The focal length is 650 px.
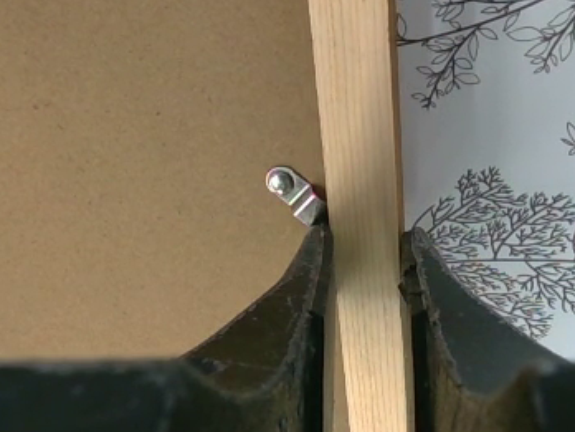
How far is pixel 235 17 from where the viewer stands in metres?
0.137

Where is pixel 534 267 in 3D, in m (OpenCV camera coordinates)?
(0.062, 0.013, 0.158)

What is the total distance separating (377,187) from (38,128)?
0.271ft

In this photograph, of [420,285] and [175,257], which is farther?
[175,257]

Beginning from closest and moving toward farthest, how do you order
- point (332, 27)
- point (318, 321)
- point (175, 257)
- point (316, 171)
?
point (318, 321)
point (332, 27)
point (316, 171)
point (175, 257)

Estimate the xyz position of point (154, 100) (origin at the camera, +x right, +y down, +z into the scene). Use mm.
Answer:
(-30, -26, 150)

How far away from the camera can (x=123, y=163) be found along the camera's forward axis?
0.526ft

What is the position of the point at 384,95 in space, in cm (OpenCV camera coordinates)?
(1.9, -2.4, 12.6)

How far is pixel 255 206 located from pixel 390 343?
0.151 feet

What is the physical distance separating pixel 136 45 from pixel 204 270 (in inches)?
2.32

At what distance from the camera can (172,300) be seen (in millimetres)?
179

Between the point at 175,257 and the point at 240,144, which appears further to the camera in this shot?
the point at 175,257

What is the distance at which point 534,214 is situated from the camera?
151 mm

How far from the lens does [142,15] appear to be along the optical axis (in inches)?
5.55

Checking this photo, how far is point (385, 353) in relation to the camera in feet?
0.513

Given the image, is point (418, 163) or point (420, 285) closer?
point (420, 285)

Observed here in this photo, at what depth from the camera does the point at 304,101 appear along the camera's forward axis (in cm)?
14.2

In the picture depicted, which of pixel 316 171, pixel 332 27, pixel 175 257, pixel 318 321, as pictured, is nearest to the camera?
pixel 318 321

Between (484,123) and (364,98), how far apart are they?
34mm

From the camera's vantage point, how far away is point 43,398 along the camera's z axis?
36 mm

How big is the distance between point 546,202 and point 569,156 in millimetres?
13

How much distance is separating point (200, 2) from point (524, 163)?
8.1 cm

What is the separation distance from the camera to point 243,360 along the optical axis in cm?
8.1
